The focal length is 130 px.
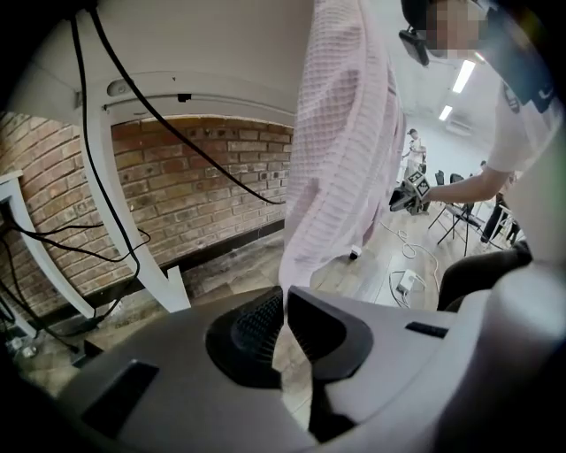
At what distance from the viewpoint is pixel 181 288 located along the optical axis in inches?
23.62

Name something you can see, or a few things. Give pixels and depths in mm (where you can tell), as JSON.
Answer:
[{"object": "brick wall", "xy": [202, 178], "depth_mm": 635}, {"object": "white table leg", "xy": [118, 194]}, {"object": "hanging cloth", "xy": [340, 160]}]

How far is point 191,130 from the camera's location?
494 millimetres

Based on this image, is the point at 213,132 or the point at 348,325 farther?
the point at 213,132

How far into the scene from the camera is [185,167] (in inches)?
21.85

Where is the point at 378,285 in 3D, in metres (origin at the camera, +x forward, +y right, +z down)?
(0.674, 0.586, 0.383)

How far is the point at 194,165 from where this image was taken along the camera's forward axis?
1.904ft

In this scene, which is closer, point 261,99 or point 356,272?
point 261,99

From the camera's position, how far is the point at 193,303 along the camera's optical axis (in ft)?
1.83

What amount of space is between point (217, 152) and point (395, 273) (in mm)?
1363

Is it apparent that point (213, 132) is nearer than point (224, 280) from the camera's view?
Yes

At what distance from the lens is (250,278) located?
73.9 cm

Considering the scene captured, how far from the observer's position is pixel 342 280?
714 millimetres

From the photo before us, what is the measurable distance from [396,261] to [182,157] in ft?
5.09

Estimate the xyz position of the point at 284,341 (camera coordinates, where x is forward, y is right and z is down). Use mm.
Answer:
(438, 7, 481)

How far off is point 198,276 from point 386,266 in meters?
1.26

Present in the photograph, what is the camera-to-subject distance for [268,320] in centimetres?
7.8

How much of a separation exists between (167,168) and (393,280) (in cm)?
144.8
